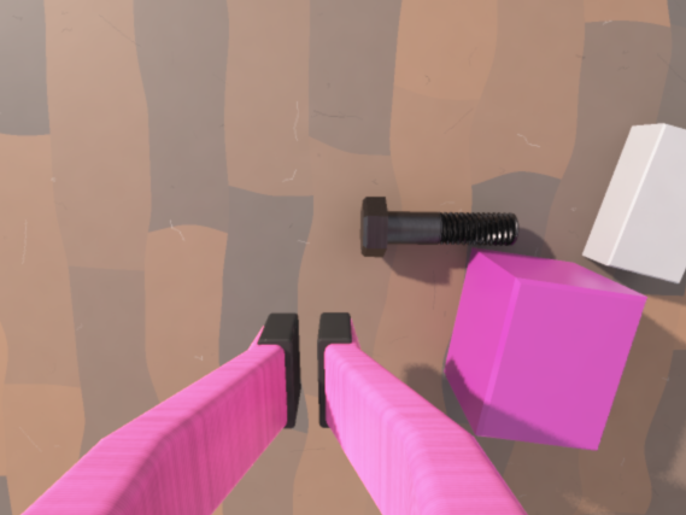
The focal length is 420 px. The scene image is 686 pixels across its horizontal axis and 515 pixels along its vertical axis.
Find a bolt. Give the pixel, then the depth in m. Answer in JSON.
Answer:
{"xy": [431, 228], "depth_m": 0.143}

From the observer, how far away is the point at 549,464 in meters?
0.18

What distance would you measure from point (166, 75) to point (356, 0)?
0.07 m

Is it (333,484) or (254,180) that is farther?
(333,484)

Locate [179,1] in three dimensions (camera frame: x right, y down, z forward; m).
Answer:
(-0.055, -0.085, 0.137)

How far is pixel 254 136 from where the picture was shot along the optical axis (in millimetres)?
148

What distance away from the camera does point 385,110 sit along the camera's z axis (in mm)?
147

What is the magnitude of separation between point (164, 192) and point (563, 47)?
0.491ft

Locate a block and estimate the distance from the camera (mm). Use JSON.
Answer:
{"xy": [539, 349], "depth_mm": 125}

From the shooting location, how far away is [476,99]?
14.7 cm

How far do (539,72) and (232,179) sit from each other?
0.12 meters

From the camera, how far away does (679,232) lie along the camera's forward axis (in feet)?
0.47

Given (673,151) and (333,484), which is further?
(333,484)

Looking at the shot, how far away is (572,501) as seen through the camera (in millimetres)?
190

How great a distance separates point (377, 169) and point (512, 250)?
2.38 inches

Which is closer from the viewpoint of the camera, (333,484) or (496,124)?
(496,124)

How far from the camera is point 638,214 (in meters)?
0.14

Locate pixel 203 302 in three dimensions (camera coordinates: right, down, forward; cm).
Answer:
(-5.4, 1.7, 16.3)

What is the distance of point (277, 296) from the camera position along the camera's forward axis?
0.16 metres
